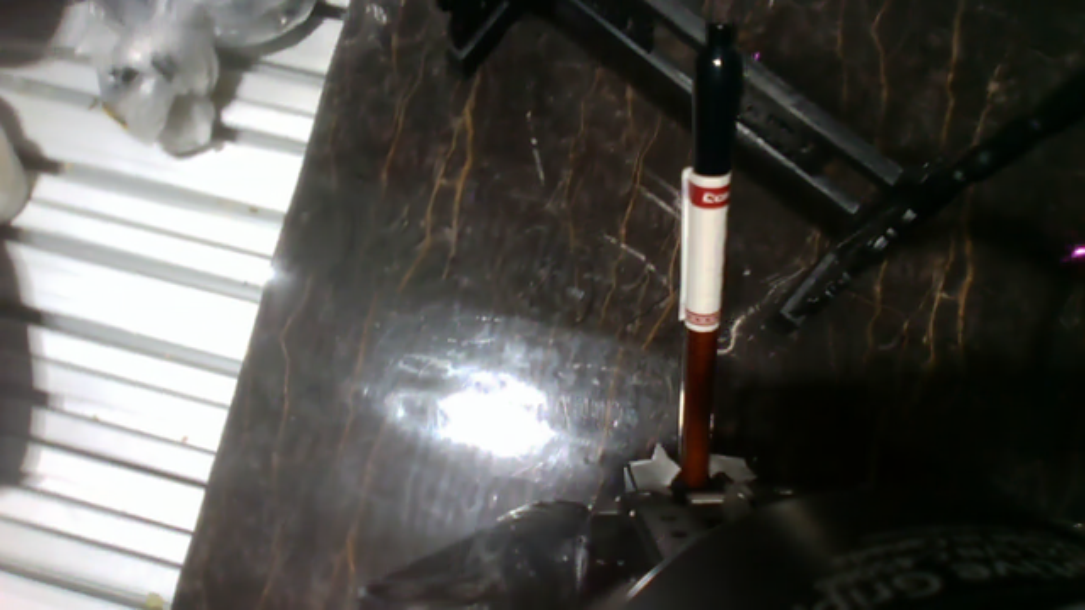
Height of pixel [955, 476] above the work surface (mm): 0
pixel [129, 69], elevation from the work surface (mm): 61
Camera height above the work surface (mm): 440
